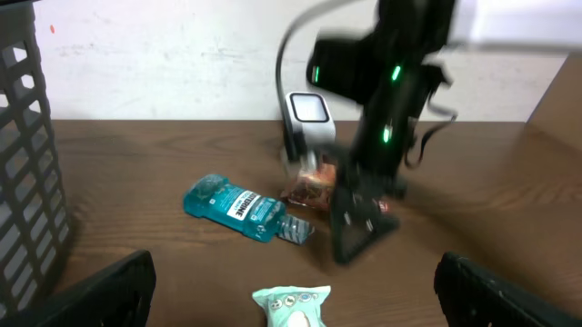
- How far away from the viewer does the spot at (116, 240) sit?
- 36.5 centimeters
- Work out whether the spot at (367, 273) or the small orange packet at (309, 189) is the more distant one.
- the small orange packet at (309, 189)
- Please report the distance between the lens and the spot at (426, 41).
- 24.2 centimeters
